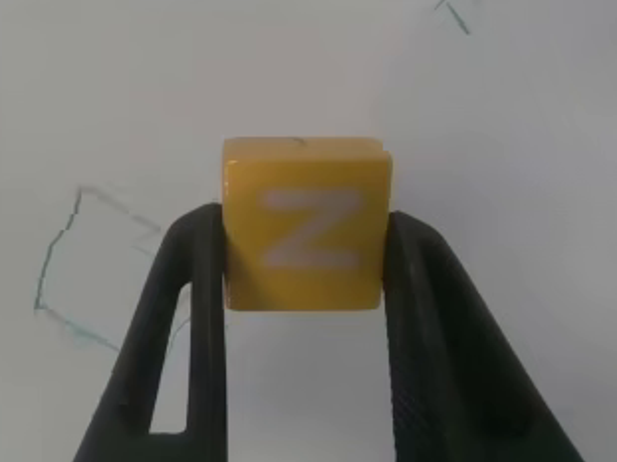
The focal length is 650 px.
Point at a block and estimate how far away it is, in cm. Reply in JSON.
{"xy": [306, 185], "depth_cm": 11.3}
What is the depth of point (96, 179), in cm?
20.2
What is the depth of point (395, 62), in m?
0.193
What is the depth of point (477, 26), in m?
0.191
